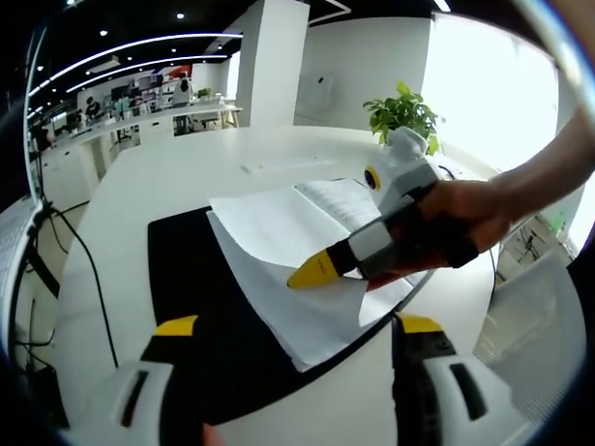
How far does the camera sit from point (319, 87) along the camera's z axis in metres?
2.852

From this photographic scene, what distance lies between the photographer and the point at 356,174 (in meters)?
0.569

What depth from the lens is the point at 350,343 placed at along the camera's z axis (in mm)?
180

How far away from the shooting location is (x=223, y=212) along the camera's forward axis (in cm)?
33.8

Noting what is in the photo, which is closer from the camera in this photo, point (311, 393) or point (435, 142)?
point (311, 393)

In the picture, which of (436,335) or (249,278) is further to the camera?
(249,278)

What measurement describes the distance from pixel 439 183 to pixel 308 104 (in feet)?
11.985

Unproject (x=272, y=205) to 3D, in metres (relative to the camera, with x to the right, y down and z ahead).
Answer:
(-0.045, -0.032, 0.366)

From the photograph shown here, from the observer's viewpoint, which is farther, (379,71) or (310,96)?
(310,96)

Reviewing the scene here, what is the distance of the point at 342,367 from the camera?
16.0 centimetres

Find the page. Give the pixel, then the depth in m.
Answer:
[274, 236], 0.301 m

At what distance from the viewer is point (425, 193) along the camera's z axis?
0.508ft

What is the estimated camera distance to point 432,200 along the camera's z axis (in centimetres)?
14.9

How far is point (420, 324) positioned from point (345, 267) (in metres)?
0.087

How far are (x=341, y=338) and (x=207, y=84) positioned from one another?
25.962 ft

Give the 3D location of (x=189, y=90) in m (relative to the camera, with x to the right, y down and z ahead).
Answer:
(-2.299, -2.833, 3.215)

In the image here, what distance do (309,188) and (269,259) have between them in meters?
0.207

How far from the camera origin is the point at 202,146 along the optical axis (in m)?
0.660
